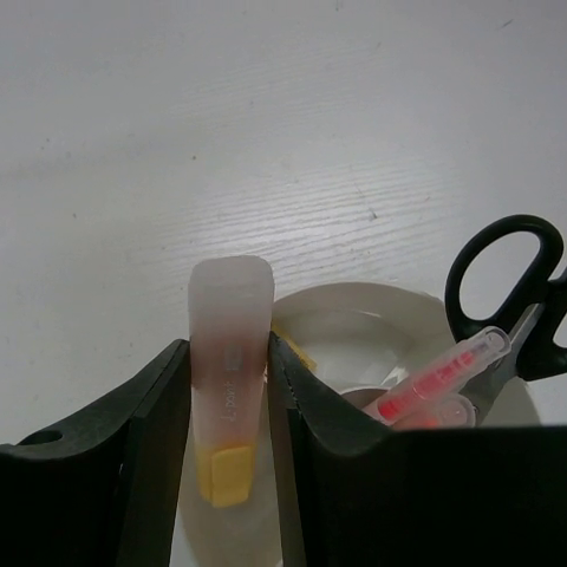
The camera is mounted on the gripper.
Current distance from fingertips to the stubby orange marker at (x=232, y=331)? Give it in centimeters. 1.1 centimeters
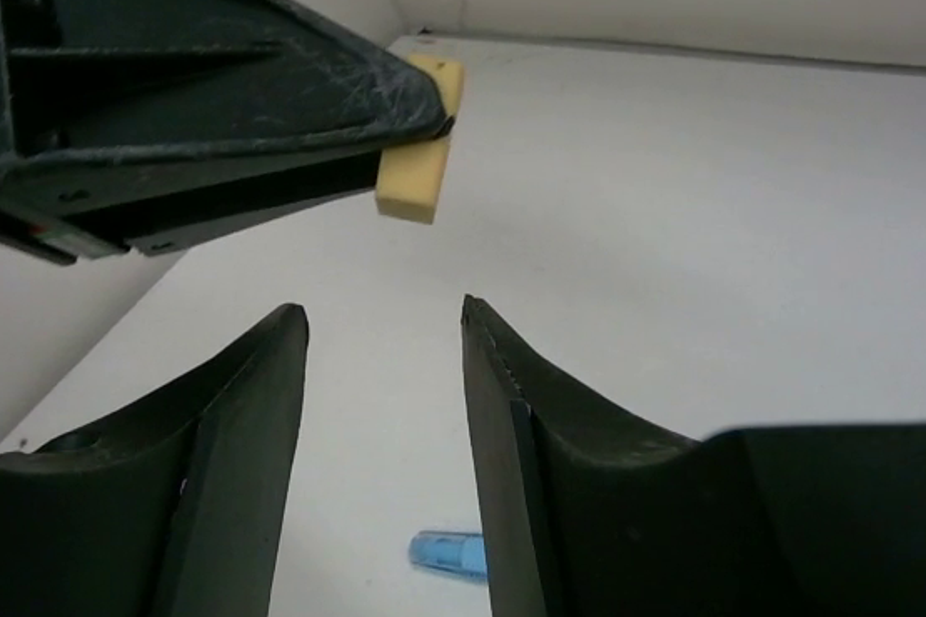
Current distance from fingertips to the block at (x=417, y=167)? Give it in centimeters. 3.5 centimeters
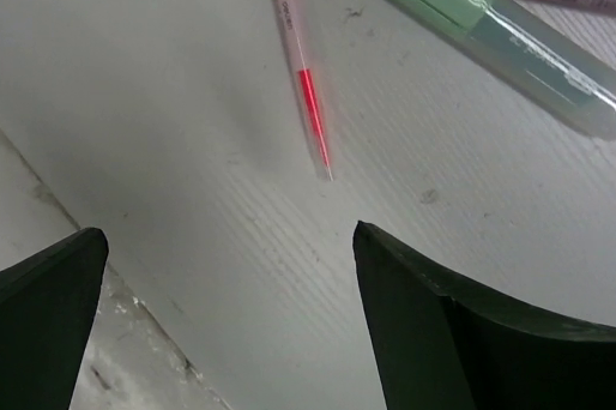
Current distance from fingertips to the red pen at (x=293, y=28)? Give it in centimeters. 10.7 centimeters
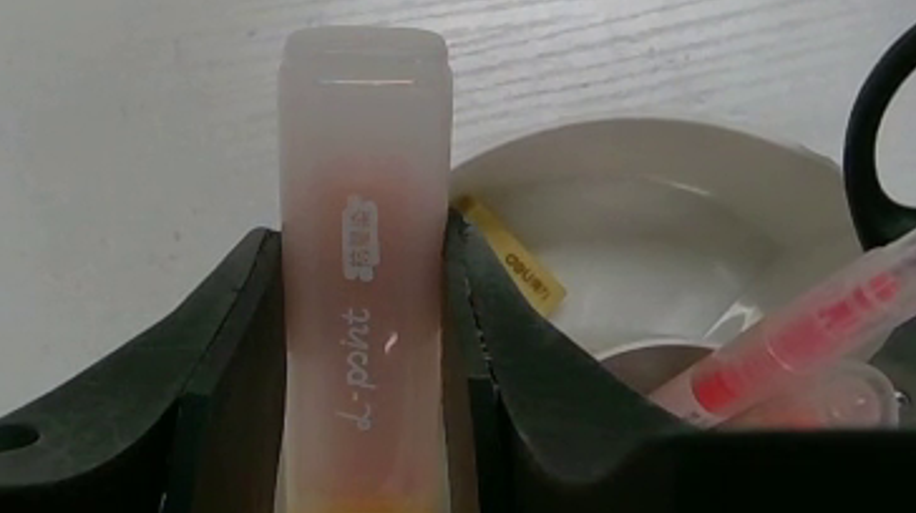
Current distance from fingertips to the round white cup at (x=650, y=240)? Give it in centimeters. 14.4 centimeters
